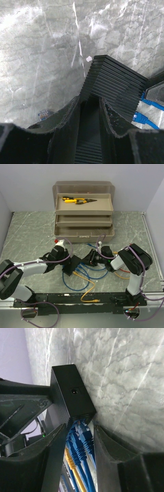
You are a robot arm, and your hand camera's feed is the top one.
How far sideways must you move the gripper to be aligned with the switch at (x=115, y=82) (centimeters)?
right 2.7
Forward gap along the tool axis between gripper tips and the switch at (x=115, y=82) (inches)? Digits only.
0.7
